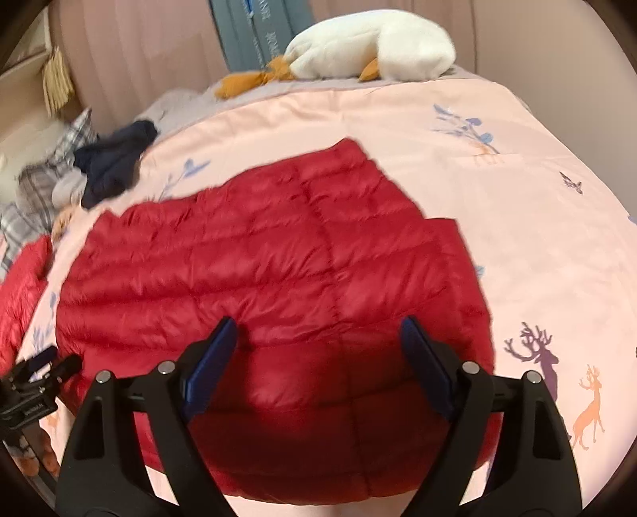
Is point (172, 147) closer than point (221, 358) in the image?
No

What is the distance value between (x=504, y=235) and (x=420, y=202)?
0.333 ft

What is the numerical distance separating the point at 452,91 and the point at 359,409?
2.093 feet

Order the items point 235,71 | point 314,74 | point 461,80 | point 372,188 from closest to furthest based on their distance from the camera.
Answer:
point 372,188
point 461,80
point 314,74
point 235,71

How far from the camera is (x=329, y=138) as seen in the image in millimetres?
397

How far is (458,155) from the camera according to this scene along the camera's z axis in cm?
29.7

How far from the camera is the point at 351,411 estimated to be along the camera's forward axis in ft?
0.303

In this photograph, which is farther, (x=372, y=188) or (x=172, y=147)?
(x=172, y=147)

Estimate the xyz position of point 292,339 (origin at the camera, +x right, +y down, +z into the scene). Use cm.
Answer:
(-1.3, 4.2, 11.4)

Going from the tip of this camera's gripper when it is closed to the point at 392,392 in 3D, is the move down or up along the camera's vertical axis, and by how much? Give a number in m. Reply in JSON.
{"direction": "down", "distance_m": 0.027}

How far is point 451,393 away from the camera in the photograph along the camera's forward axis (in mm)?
61

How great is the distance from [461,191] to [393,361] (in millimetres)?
232

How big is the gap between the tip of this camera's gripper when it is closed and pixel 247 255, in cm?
5.5

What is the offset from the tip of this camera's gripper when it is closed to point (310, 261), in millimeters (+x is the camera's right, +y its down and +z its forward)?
(-6, -32, 4)

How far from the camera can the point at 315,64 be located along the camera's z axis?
0.518 metres

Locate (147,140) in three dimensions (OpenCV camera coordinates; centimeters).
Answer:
(-48.6, -31.6, 51.3)

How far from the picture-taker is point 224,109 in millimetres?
467

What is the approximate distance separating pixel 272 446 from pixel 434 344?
8.4cm

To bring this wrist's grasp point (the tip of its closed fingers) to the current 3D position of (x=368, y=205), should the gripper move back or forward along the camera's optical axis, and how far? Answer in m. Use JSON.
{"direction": "forward", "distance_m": 0.039}

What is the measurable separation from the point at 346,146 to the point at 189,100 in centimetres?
115.5

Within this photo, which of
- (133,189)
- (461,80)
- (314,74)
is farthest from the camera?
(314,74)

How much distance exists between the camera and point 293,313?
4.63 inches

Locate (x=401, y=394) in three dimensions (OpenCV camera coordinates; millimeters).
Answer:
(38, 65, 94)

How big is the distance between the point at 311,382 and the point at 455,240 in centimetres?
13.1

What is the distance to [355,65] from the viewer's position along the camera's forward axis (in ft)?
1.658

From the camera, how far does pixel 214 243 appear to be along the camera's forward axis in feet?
0.479

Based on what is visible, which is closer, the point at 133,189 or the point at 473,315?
the point at 473,315
